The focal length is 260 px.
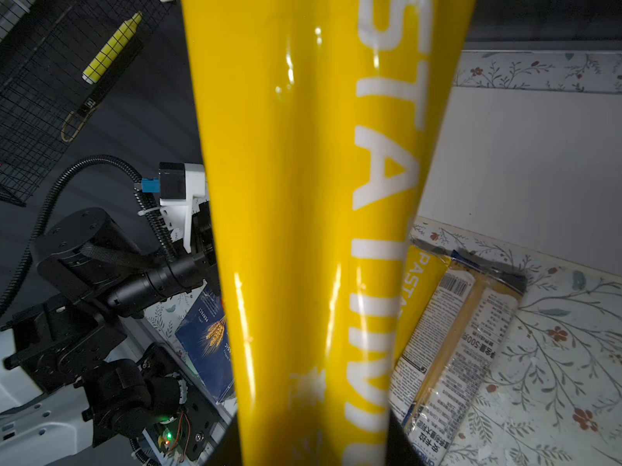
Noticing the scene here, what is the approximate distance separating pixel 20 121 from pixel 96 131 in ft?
0.34

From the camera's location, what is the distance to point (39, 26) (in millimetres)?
401

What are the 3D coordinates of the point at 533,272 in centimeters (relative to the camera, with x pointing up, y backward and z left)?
(-4.6, -32.0, -27.6)

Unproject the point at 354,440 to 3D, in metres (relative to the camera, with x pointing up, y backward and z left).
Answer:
(-0.043, -0.059, -0.010)

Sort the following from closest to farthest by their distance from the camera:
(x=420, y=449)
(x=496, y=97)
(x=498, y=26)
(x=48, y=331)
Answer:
(x=48, y=331), (x=420, y=449), (x=496, y=97), (x=498, y=26)

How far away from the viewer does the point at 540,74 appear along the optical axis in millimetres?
394

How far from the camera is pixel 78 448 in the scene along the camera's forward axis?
13.23 inches

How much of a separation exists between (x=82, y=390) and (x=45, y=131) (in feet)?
1.30

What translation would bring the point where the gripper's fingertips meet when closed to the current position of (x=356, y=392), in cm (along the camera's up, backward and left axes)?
(1.6, 3.8, -0.9)

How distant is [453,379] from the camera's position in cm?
30.0

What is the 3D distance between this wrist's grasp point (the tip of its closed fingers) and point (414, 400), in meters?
0.28

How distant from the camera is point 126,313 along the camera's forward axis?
0.31 meters

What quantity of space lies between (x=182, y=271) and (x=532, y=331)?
1.364ft

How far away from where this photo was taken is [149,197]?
287 mm

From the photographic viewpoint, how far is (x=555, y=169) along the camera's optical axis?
0.29 m

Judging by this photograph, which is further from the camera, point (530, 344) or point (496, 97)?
point (496, 97)

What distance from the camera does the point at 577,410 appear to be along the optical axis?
0.878 ft

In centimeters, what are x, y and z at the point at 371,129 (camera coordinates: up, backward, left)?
(1.8, -4.9, -1.1)

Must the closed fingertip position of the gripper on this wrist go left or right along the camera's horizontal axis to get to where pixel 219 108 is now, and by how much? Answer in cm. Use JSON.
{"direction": "left", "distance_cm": 1.8}

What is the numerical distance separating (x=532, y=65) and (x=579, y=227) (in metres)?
0.29

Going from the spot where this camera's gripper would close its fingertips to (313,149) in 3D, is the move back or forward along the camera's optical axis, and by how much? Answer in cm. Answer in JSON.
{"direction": "back", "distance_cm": 4.4}

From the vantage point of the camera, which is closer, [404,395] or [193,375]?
[404,395]

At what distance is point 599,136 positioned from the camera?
0.922 feet

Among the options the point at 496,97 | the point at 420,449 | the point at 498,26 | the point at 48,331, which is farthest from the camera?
the point at 498,26

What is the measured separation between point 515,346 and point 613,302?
0.11 metres

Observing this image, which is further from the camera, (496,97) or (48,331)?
(496,97)
